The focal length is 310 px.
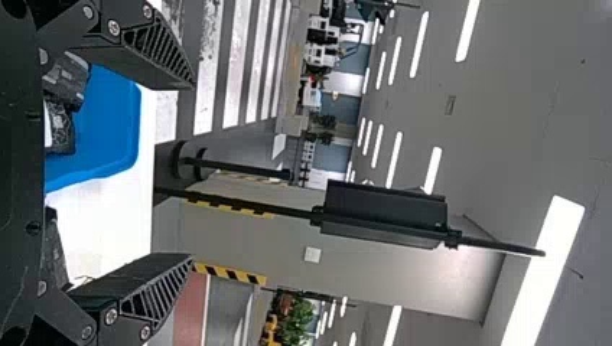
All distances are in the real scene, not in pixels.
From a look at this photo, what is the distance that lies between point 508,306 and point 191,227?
261.0 cm

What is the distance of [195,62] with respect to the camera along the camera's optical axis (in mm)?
2441

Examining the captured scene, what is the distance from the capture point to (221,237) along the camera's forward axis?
265.7 cm

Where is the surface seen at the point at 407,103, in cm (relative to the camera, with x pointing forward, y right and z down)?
(653.9, 212.5, -144.7)

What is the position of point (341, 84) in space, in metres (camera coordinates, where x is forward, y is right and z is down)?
(11.451, 1.282, -3.219)

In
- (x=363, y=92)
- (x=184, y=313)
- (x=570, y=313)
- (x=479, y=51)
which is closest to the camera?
(x=570, y=313)

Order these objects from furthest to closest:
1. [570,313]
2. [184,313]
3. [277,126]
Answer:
[277,126] > [184,313] > [570,313]

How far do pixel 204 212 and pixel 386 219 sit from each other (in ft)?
5.092

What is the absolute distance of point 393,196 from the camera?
71.84 inches

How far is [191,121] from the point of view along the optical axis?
101.72 inches

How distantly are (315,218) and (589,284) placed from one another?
62.06 inches

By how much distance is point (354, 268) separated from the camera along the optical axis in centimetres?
263.3

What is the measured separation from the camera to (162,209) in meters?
2.325

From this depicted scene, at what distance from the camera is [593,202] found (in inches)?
71.05

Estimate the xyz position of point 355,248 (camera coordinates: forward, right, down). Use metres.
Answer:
(2.592, 0.410, 0.639)

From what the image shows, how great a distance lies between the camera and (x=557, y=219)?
2.026 meters

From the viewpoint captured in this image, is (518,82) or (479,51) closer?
(518,82)

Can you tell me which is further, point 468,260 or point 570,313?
point 468,260

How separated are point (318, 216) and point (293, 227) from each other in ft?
2.858

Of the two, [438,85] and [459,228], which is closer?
[459,228]

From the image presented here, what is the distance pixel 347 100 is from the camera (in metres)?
11.502

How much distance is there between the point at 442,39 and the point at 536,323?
14.603 ft

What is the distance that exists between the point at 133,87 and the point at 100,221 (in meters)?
0.250
